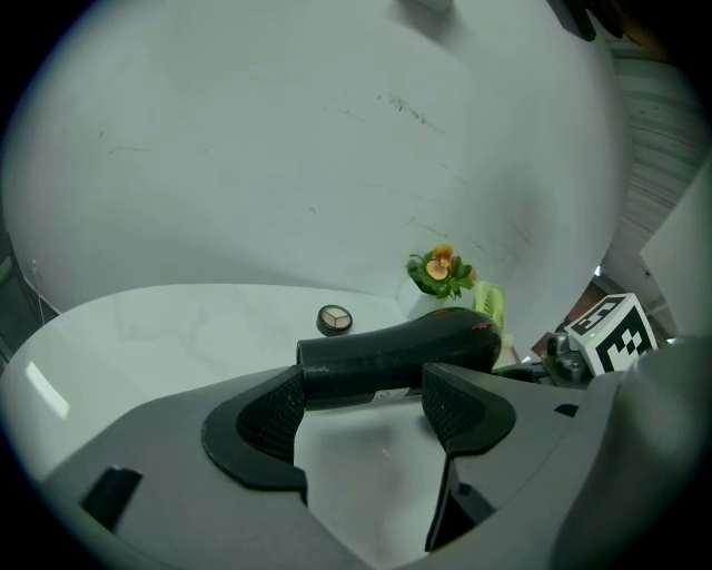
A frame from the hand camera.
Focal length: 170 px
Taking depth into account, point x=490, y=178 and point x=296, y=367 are 15.5 in apart.
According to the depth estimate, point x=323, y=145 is 7.0 in from the camera.
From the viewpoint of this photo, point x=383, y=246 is 10.9 in away.
